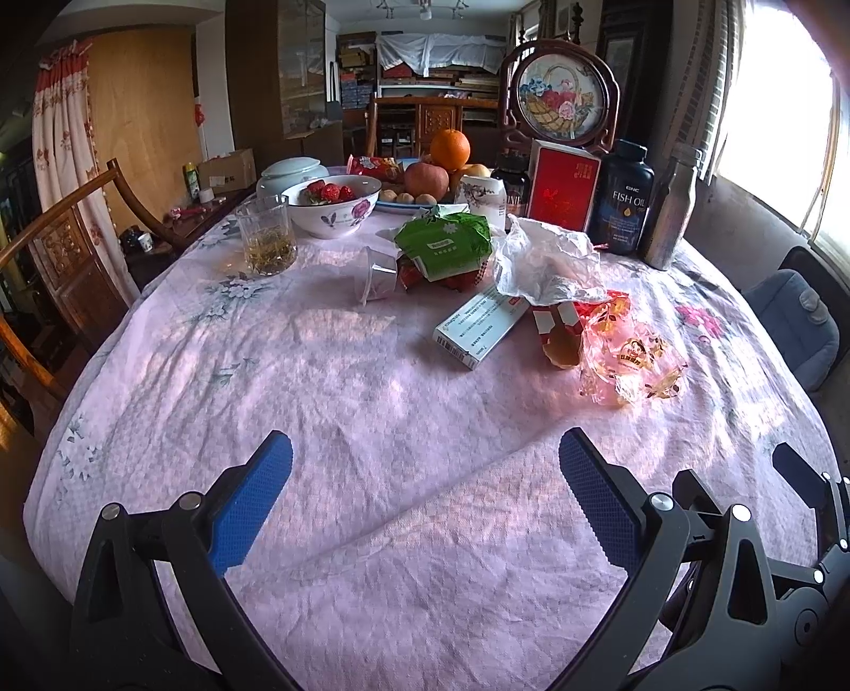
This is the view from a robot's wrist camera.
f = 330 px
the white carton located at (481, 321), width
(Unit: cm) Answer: I'd put it at 4.6 cm.
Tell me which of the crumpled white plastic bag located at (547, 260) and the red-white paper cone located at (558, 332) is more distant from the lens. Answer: That's the crumpled white plastic bag.
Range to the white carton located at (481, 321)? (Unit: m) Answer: Depth: 0.283 m.
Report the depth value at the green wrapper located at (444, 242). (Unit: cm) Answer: Approximately 29.5 cm.
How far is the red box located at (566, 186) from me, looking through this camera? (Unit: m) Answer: Depth: 0.409 m.
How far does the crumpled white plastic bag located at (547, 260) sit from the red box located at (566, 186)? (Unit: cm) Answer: About 18.6 cm.
